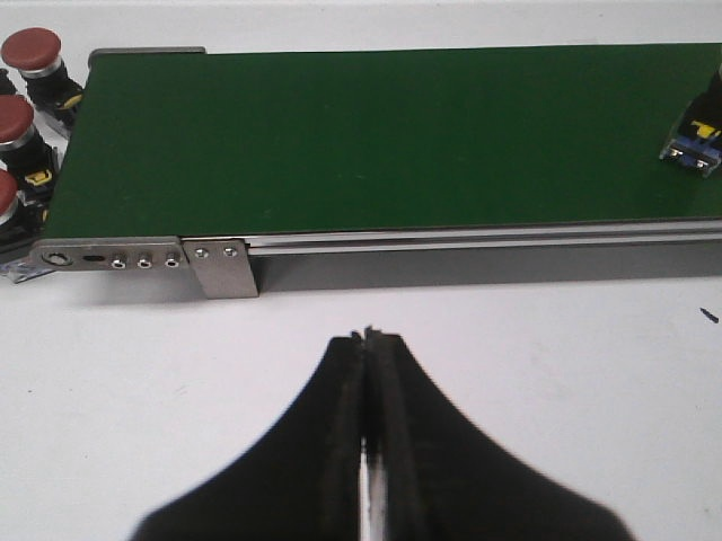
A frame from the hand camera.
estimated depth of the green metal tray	33.9 centimetres
